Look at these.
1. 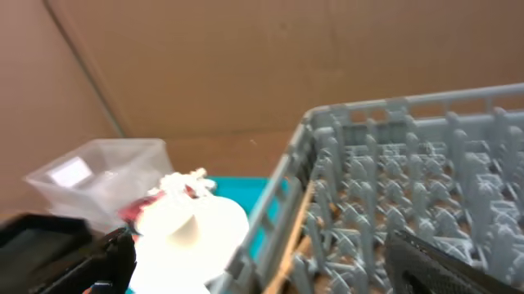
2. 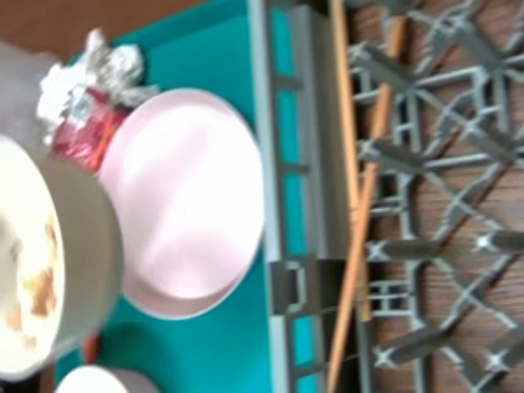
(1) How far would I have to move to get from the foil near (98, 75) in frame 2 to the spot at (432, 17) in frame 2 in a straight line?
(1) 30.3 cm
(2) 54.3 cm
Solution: 1
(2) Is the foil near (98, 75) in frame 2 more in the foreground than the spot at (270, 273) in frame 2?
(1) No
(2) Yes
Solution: 1
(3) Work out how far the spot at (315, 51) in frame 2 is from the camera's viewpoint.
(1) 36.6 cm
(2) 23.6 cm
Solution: 1
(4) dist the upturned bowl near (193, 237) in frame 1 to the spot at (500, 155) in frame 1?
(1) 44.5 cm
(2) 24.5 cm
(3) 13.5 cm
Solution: 1
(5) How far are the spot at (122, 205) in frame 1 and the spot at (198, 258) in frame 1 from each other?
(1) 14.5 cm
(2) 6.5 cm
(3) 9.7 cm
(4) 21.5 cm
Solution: 4
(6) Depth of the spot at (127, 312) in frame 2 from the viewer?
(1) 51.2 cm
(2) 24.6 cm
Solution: 1
